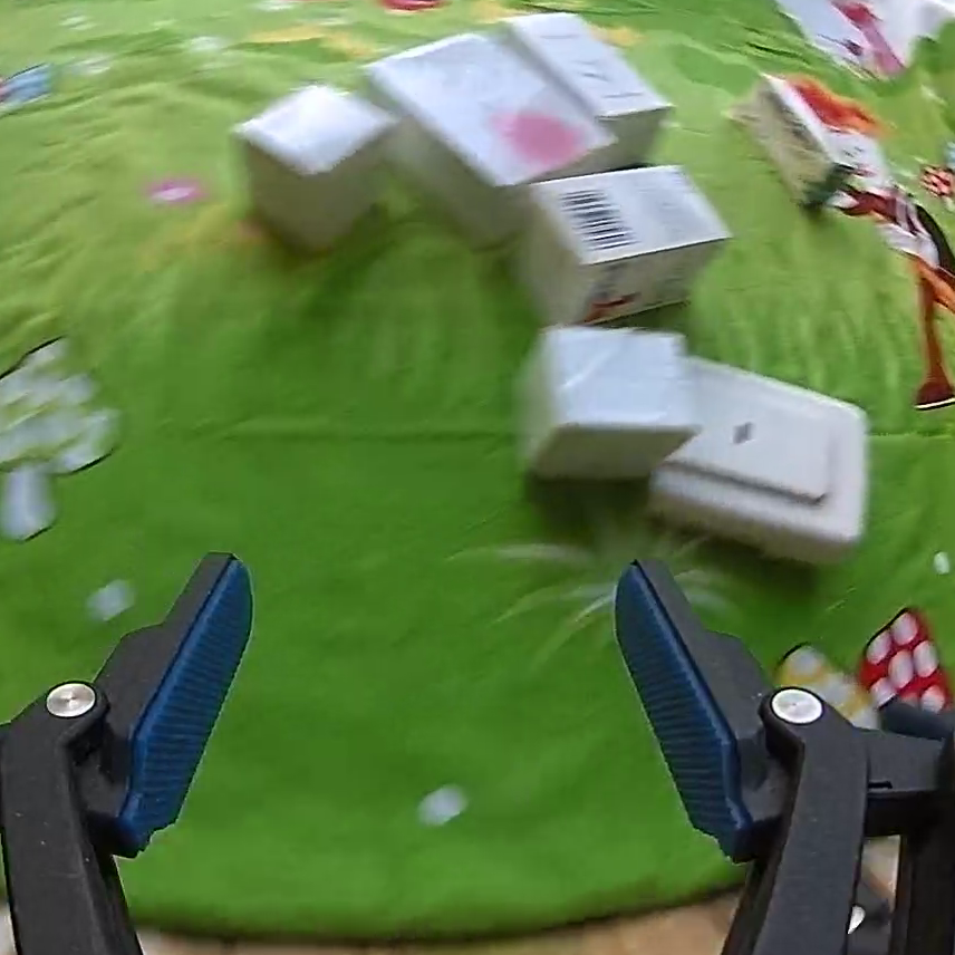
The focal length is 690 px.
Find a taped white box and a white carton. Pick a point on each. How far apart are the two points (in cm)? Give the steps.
Taped white box: at (773, 471), depth ≈ 21.0 cm
White carton: at (611, 244), depth ≈ 22.2 cm
Difference across the image ≈ 9.4 cm
Depth difference = 22.2 - 21.0 = 1.2 cm
Total distance = sqrt(difference across the image^2 + depth difference^2) = sqrt(9.4^2 + 1.2^2) = 9.5 cm
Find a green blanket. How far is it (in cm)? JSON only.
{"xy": [5, 234], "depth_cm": 23.7}
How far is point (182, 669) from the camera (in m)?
0.084
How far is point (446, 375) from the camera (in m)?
0.236
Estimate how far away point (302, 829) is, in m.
0.159
